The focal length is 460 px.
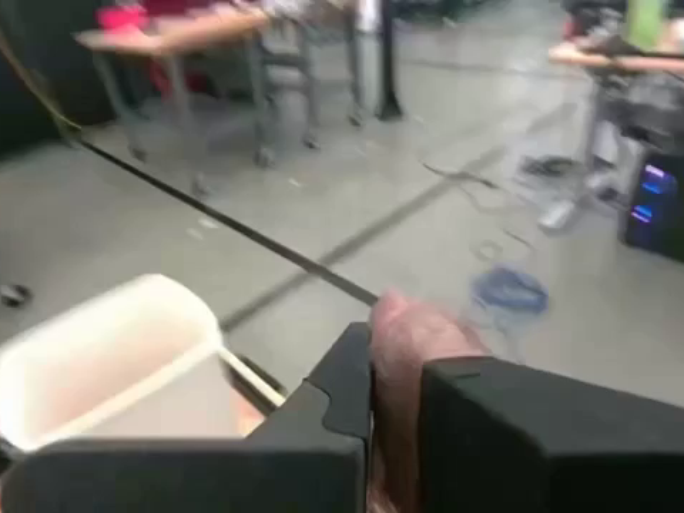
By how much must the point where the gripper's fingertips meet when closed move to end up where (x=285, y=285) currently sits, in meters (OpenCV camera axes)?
(-0.292, 0.128, 2.204)

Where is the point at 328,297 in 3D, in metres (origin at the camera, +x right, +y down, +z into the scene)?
(-0.068, 0.195, 2.208)

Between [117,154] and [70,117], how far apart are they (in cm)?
78.1

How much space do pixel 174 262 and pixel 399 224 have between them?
51.45 inches

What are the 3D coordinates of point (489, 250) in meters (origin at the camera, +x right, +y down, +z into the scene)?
(0.749, -0.032, 2.384)

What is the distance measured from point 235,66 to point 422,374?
4.170 metres

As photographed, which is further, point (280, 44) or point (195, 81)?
point (195, 81)

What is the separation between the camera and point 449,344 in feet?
0.274

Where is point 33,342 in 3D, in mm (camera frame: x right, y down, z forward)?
(-364, 102, 522)

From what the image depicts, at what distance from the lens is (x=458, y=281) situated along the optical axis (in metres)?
2.207

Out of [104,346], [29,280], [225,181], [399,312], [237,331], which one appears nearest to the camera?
[399,312]

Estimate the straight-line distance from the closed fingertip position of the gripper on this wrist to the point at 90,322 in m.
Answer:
0.554

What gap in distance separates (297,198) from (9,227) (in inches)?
81.75

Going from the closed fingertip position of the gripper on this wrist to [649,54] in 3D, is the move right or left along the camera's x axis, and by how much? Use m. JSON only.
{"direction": "right", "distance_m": 1.221}

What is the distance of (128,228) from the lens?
296.8 centimetres

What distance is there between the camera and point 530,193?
2807mm

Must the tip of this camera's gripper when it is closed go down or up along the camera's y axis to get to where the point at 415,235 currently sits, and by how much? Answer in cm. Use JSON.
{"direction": "up", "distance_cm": 13.2}

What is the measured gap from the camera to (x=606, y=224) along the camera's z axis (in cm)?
244.1

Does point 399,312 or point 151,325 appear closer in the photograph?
point 399,312

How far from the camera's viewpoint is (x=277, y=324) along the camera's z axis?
6.859 ft

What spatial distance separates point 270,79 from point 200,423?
12.439ft

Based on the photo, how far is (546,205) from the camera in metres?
2.668

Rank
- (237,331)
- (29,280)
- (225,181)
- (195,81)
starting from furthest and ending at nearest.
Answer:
(195,81) → (225,181) → (29,280) → (237,331)

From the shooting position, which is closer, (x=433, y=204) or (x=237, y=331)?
(x=237, y=331)

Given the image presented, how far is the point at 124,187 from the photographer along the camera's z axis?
11.509ft

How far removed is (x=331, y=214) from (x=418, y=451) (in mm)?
2795

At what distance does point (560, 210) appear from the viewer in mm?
2537
